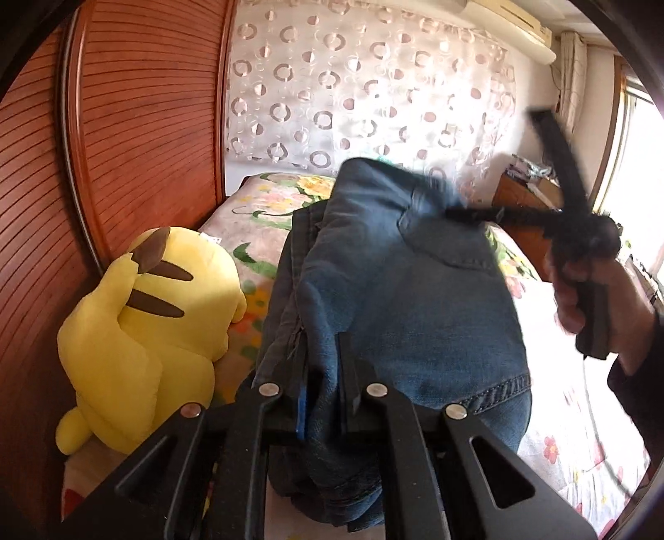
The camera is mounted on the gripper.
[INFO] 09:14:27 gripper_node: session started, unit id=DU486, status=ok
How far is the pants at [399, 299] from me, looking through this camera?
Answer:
around 14.3 centimeters
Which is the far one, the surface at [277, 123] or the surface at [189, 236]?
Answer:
the surface at [277, 123]
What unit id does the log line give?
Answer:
The unit id is DU486.
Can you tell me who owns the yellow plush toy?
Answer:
No, I can't tell who owns it from this photo.
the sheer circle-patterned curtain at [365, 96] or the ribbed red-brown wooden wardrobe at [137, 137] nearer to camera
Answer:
the ribbed red-brown wooden wardrobe
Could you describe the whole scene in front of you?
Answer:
I'm in a bedroom, with my gripper at a folded blue denim garment above a bed with floral bedding. A yellow plush toy with brown stripes sits to the left by a ribbed reddish-brown wooden panel, and a hand holding a black device is on the right. Behind the bed hangs a pale curtain with a circle pattern, with an air conditioner above and a bright window to the right.
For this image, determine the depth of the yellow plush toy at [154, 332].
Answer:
around 27.8 centimeters
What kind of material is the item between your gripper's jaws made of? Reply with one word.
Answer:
Denim
